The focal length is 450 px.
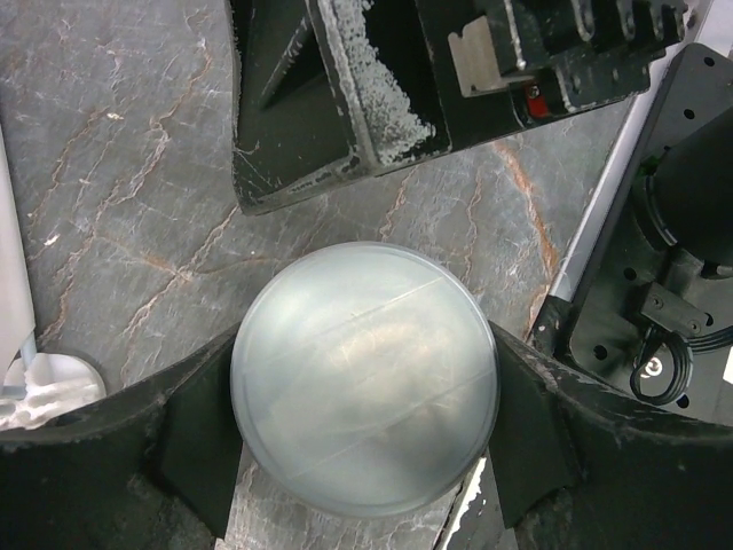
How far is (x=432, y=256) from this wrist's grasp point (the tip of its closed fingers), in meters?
0.06

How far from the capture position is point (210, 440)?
0.355 ft

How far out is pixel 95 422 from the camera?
0.07 meters

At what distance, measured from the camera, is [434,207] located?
204 millimetres

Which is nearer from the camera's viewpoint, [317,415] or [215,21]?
[317,415]

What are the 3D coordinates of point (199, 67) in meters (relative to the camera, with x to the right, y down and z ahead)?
(-0.080, -0.096, 0.205)

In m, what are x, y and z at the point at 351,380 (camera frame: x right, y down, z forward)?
(-0.006, 0.026, 0.110)

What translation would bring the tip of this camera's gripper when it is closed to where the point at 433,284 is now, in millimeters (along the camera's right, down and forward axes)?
(18, -16, -31)

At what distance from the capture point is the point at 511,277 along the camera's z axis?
20.0cm

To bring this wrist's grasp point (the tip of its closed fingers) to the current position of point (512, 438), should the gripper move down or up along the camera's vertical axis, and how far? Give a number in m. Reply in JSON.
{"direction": "down", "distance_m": 0.020}

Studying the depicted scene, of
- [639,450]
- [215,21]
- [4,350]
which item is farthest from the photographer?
[215,21]

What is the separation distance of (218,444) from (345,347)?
0.04 m

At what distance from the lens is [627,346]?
0.19 metres

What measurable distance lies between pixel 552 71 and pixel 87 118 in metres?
0.20

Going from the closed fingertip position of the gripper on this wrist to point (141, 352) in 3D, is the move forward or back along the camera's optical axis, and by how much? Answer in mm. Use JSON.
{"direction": "forward", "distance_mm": 19}

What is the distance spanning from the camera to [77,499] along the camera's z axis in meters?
0.06

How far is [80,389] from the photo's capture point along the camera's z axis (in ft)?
0.49

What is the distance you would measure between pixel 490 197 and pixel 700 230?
0.288 feet

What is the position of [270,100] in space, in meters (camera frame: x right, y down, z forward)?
(-0.022, -0.038, 0.096)

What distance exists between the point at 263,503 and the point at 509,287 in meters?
0.13

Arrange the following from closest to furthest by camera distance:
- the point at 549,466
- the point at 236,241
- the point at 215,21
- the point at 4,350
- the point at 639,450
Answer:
the point at 639,450 → the point at 549,466 → the point at 4,350 → the point at 236,241 → the point at 215,21

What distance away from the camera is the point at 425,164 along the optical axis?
8.22 inches

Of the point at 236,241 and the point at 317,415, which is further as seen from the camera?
the point at 236,241

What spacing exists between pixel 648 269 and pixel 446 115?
170 mm

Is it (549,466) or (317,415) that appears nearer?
(549,466)

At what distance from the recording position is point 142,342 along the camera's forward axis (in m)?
0.17

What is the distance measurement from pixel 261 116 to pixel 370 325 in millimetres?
56
